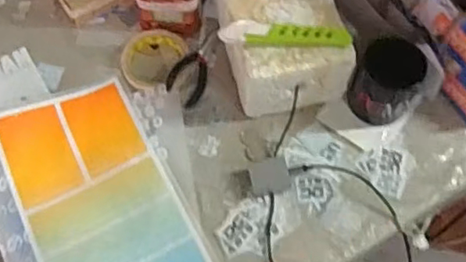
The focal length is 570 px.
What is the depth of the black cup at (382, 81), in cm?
73.9
